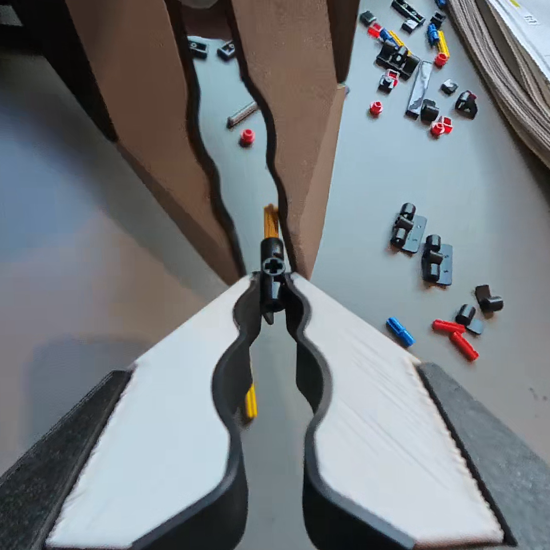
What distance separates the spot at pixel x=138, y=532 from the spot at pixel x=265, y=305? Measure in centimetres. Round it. 8
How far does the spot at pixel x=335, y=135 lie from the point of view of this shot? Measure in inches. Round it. 6
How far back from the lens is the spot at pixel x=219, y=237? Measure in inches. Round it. 6
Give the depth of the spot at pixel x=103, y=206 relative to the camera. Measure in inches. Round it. 8
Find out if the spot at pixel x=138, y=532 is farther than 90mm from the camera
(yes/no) no
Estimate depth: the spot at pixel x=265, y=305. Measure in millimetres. 137
